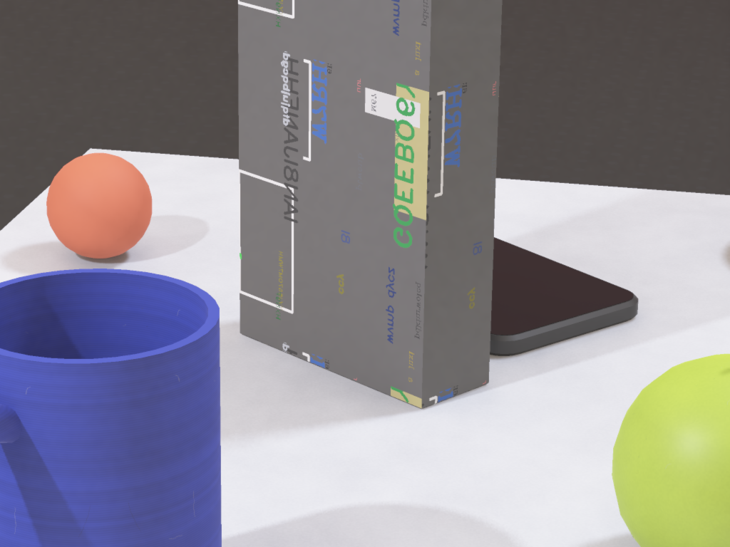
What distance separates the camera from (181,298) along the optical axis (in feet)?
2.037

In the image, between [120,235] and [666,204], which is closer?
[120,235]

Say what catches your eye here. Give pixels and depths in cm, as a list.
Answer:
- ball [99,205]: 90.0 cm

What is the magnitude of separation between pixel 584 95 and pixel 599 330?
268.5cm

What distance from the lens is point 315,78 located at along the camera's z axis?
2.573ft

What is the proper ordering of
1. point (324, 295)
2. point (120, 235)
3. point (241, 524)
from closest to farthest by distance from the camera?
point (241, 524) → point (324, 295) → point (120, 235)

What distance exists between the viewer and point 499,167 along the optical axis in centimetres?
316.2

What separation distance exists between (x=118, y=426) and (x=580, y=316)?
1.020 feet

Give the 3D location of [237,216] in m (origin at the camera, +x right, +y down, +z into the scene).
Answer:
(-0.055, -0.025, 0.979)

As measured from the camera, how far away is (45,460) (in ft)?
1.891

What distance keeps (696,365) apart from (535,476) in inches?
3.78

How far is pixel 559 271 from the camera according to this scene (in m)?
0.895

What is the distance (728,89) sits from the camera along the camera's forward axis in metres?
3.561

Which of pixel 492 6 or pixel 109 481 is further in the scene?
pixel 492 6

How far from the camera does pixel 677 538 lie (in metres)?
0.640

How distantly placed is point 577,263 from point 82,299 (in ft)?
1.116

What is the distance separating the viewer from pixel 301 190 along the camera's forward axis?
803mm

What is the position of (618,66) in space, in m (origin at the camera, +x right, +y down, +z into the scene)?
(0.411, -0.336, 3.683)
